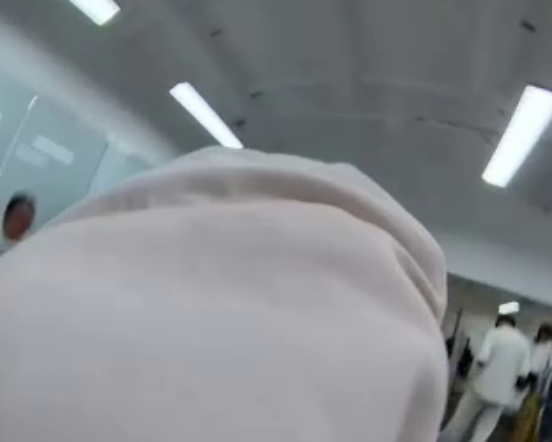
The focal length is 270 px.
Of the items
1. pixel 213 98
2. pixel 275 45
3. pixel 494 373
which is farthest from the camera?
pixel 213 98

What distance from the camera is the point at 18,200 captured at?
1.200 m

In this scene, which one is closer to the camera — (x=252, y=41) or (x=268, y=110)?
(x=252, y=41)

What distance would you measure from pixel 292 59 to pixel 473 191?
2.789 meters

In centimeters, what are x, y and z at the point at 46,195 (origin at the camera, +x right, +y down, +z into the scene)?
(-255.0, -41.4, 247.1)

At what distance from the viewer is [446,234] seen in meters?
3.201

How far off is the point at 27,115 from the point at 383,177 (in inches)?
177.14

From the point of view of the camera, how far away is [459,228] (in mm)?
3156

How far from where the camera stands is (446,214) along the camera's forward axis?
329.4 cm

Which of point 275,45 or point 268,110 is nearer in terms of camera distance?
point 275,45

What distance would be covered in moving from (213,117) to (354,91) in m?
1.660

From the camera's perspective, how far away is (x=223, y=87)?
3.546 metres

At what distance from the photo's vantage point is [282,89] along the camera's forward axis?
3448 mm

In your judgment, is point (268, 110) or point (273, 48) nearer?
point (273, 48)

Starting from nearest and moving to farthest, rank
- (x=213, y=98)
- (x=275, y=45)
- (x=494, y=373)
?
(x=494, y=373)
(x=275, y=45)
(x=213, y=98)

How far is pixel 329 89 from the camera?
3.207 meters

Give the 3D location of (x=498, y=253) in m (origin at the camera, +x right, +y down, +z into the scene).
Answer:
(2.764, 0.275, 2.830)

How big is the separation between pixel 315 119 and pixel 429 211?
1.955m

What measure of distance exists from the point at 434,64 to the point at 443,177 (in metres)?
1.657

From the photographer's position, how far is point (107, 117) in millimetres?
3046

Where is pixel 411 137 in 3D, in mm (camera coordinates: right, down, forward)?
(1732, -1129, 3333)

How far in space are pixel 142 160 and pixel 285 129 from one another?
7.034ft

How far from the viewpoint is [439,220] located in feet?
10.848
